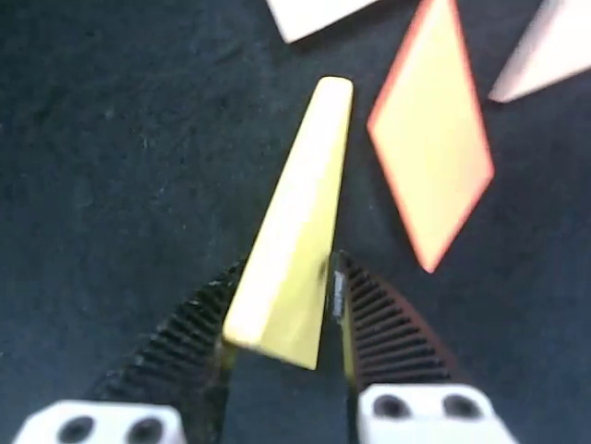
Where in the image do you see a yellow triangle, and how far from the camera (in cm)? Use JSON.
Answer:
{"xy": [294, 223], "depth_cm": 10.2}

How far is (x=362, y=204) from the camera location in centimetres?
12.2

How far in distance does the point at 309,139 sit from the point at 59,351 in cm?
10.7

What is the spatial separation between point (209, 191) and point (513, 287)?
102 mm

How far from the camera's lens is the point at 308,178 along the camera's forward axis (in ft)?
0.34

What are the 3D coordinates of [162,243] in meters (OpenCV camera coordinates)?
(-0.038, 0.008, 0.124)

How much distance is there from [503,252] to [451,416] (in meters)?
0.07

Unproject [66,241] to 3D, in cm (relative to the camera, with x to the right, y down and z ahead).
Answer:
(-6.5, 0.8, 12.2)

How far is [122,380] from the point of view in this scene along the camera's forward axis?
0.09m

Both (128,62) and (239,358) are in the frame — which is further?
(239,358)

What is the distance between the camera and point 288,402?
154 mm

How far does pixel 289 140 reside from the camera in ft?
0.37

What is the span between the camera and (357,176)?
0.389ft

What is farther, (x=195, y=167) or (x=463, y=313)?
(x=463, y=313)

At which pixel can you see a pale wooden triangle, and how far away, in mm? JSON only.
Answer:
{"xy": [555, 45], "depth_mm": 105}

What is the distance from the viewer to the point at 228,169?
0.380 feet

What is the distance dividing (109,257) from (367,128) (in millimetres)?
84

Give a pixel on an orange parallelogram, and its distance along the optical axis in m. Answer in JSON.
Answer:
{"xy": [432, 139], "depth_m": 0.111}

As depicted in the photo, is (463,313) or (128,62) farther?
(463,313)

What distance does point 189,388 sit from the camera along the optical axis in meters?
0.08
